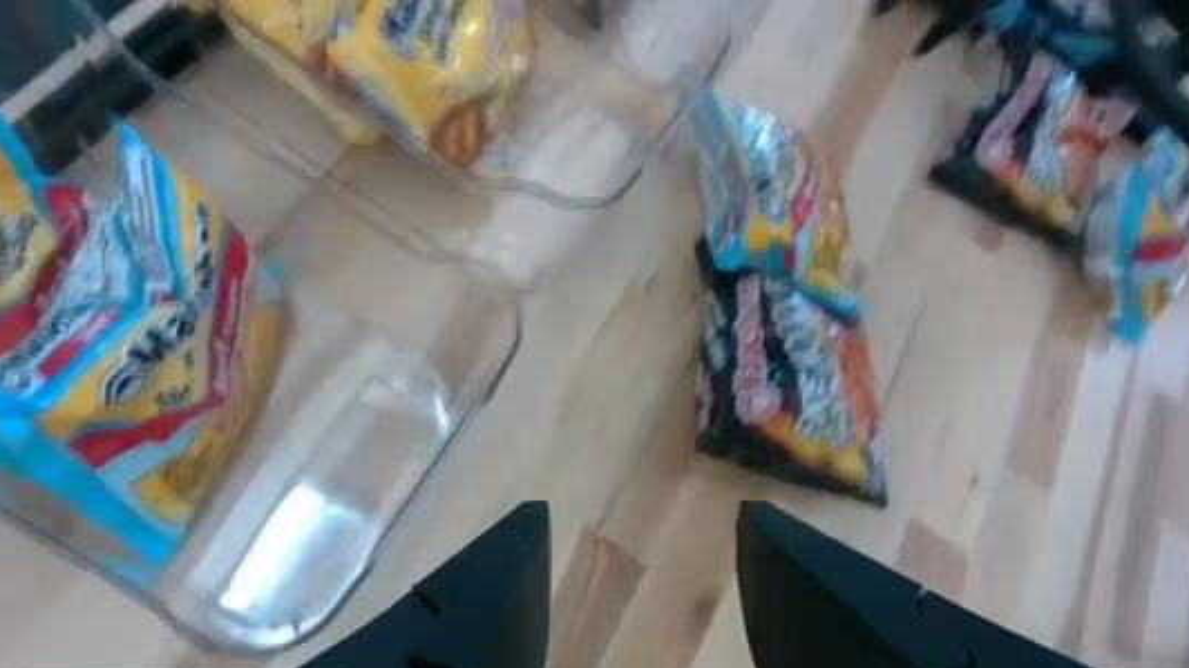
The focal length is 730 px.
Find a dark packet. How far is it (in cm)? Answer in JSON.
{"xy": [785, 369], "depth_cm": 38.8}
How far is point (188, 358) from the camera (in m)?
0.27
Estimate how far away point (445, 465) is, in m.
0.37
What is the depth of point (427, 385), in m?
0.38
